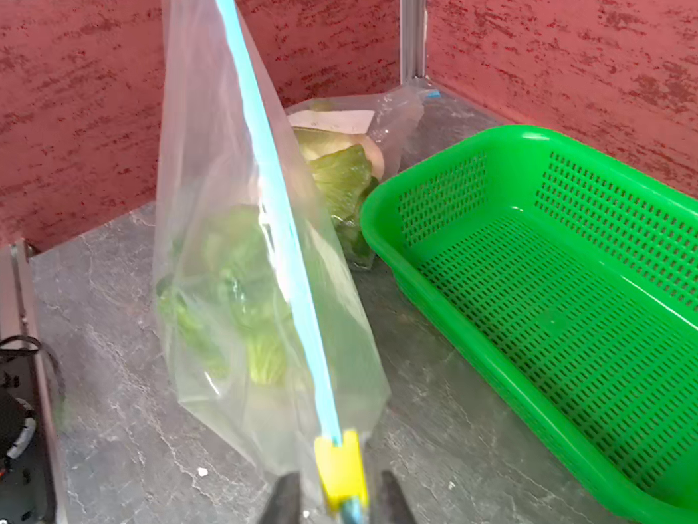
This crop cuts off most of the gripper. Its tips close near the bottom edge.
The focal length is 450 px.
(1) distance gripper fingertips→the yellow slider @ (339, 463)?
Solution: 8mm
